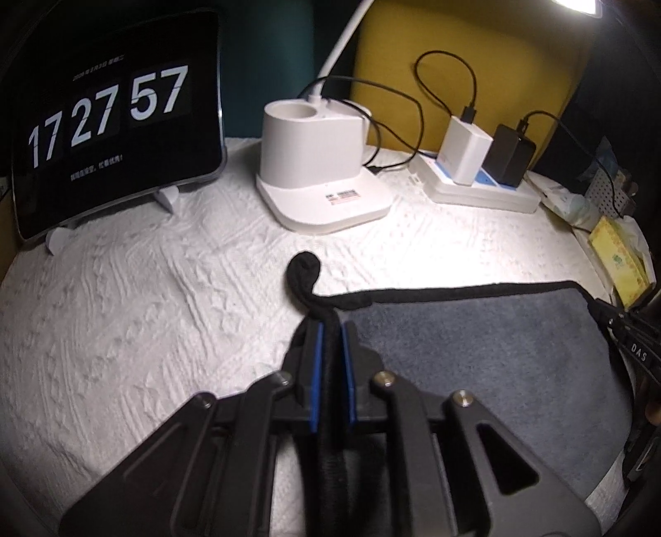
What's the spatial distance between the power strip at (474, 186) and the spot at pixel (378, 54)? A rough figure will do.
17 cm
Which is the more distant of the grey towel at (474, 343) and the power strip at (474, 186)?
the power strip
Check whether the spot at pixel (265, 172) lies at a greater depth than the spot at pixel (384, 170). True or false?
false
From this vantage point, how far off is the spot at pixel (302, 483)? A rough figure will do.
8 cm
Which would the camera see as farther away: the spot at pixel (378, 54) or the spot at pixel (364, 308)?
the spot at pixel (378, 54)
Depth estimate for the spot at pixel (448, 153), please. A rough figure will do.
22 cm
Please report the distance between the lens and the spot at pixel (238, 201). A rough figure will do.
19 cm
Straight-line distance, the spot at pixel (238, 201) to the grey towel at (474, 343)? A rough figure will do.
20 cm
